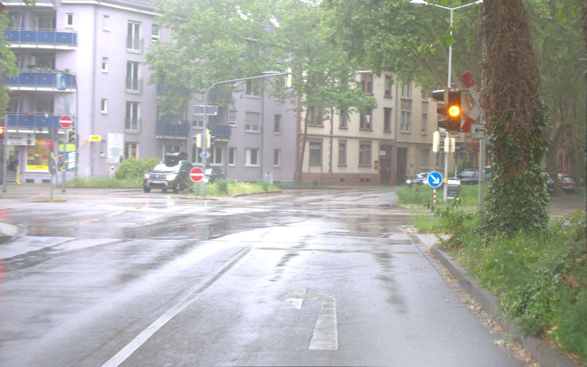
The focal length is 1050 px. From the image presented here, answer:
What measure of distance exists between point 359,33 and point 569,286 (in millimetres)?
43279

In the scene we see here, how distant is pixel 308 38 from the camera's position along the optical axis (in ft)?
259

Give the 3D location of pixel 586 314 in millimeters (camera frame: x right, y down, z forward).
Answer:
(2124, 968, 7551)

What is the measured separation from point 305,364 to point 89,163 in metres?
62.2

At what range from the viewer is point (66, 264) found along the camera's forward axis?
5033 centimetres

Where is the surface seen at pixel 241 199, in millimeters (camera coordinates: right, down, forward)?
(-2141, 828, 45158)

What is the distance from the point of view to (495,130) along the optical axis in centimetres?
2136

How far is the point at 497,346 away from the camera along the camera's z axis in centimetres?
910

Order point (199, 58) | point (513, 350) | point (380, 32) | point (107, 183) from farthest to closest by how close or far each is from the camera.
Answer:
point (199, 58) > point (107, 183) > point (380, 32) > point (513, 350)

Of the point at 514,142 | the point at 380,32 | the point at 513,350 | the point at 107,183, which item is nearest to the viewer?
the point at 513,350

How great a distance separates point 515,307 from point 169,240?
117 ft

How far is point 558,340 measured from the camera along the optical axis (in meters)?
8.45

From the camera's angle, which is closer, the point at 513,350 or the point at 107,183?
the point at 513,350

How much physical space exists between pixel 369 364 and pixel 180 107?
6994 cm

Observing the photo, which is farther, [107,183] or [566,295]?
[107,183]

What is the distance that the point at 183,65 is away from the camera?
7123 cm

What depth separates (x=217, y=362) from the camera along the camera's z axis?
8250 millimetres

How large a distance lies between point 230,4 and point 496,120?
52584mm

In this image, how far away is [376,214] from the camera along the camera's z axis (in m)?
42.6

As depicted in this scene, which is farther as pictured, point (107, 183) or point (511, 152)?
point (107, 183)

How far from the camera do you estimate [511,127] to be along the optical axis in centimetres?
1743

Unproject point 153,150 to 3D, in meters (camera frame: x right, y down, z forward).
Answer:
(-9.66, -2.01, 73.21)

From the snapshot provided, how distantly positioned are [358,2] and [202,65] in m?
21.0
